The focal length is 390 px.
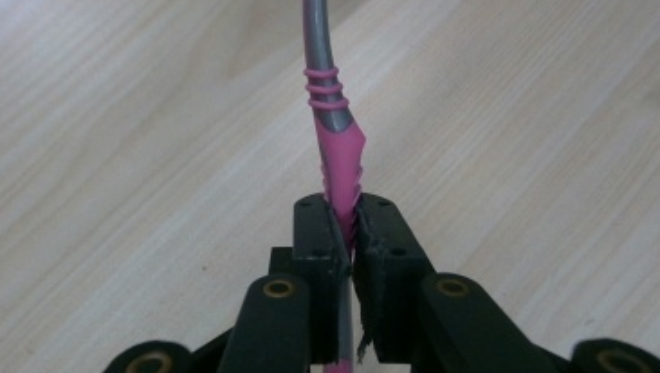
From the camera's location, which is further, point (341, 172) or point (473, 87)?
point (473, 87)

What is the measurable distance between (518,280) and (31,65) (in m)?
0.242

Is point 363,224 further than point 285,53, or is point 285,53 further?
point 285,53

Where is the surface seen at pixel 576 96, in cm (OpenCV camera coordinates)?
(11.4, -4.2, 18.8)

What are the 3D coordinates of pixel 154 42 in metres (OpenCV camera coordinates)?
(-0.085, -0.070, 0.187)

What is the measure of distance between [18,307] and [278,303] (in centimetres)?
15.0

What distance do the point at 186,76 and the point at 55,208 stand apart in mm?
83

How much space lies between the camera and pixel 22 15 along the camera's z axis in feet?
0.614

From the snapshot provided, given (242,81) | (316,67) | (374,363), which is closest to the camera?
(316,67)

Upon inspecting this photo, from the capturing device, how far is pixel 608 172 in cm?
18.0

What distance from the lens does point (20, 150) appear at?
0.556 feet

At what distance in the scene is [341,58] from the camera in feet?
0.618

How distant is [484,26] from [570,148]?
0.071m

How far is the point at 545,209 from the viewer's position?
0.570ft

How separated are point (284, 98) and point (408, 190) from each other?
0.231 feet

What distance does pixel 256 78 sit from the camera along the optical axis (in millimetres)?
184

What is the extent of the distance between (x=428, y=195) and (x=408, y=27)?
0.084 meters

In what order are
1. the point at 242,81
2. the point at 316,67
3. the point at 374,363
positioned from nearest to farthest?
the point at 316,67, the point at 374,363, the point at 242,81

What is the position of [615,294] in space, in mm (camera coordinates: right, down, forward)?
(118, 45, 166)

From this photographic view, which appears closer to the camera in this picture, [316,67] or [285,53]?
[316,67]

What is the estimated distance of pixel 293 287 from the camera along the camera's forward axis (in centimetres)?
7.0

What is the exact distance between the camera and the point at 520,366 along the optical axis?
0.053 meters

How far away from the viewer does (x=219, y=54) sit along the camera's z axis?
18.6 centimetres
